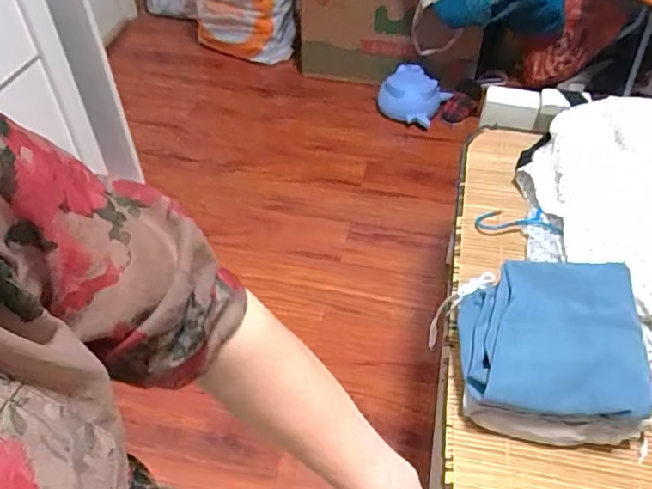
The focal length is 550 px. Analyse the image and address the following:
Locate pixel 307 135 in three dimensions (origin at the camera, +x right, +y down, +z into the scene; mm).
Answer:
(-56, -352, 1775)

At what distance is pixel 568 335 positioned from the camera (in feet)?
2.016

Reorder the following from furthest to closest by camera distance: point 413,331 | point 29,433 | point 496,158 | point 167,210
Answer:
point 413,331 → point 496,158 → point 167,210 → point 29,433

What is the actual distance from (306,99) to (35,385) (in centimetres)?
172.4

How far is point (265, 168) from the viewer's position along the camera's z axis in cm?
161.5

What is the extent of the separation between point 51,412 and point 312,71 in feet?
6.179

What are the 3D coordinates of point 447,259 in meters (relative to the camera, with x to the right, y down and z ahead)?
(0.299, 0.036, 1.322)

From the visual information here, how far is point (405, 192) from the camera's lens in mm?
1524

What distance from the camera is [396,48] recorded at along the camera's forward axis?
70.80 inches

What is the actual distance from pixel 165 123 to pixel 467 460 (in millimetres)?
1578

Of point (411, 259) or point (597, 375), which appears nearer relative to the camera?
point (597, 375)

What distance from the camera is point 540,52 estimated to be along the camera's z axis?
5.828ft

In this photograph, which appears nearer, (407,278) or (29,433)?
(29,433)

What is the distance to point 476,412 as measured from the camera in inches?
24.47

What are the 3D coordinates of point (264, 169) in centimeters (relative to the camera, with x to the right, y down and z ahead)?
(-17.9, -21.8, 161.4)

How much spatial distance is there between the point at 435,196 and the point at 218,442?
84.9 centimetres

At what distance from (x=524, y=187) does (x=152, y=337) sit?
0.741 meters

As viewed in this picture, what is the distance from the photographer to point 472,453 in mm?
614

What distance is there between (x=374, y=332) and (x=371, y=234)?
307 mm

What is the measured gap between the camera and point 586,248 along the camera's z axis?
0.771 m

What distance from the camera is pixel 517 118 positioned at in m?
1.008

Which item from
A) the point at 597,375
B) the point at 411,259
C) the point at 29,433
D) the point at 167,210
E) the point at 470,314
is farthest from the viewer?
the point at 411,259

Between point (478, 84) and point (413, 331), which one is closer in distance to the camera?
point (413, 331)
